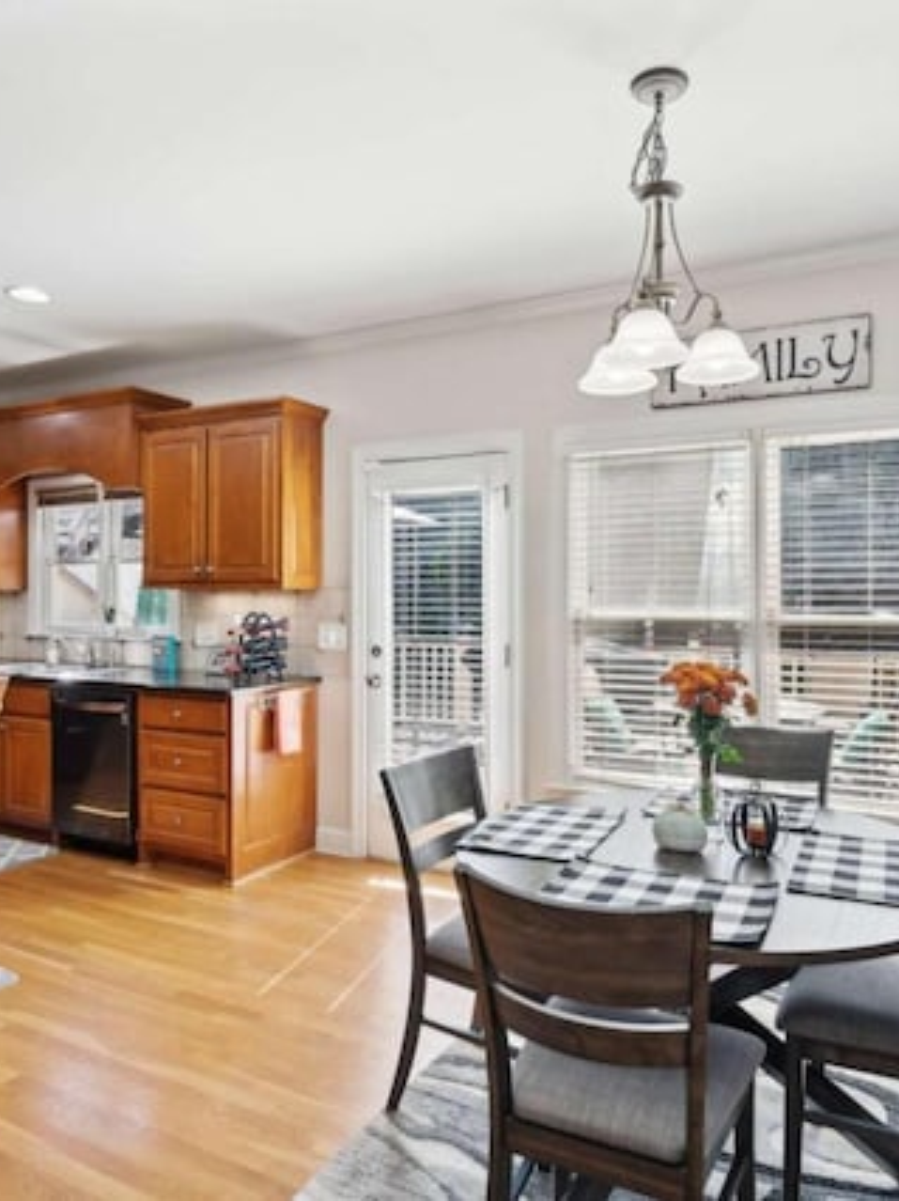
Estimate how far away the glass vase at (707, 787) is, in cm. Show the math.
Edges: (706, 749), (707, 824)
Real size ≈ 19.0 cm
Apparent size = √((707 − 706)² + (824 − 749)²) = 75 px
Focal length ≈ 850 px
Distance from the camera = focal length × real size / apparent size = 850 × 19.0 / 75 = 215.3 cm
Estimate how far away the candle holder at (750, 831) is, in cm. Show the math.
Edges: (753, 794), (753, 859)
Real size ≈ 15.4 cm
Apparent size = 859 − 794 = 65 px
Distance from the camera = focal length × real size / apparent size = 850 × 15.4 / 65 = 201.4 cm
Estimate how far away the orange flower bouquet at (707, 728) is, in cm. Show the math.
Edges: (668, 666), (715, 819)
Real size ≈ 38.9 cm
Apparent size = √((715 − 668)² + (819 − 666)²) = 160 px
Distance from the camera = focal length × real size / apparent size = 850 × 38.9 / 160 = 206.7 cm
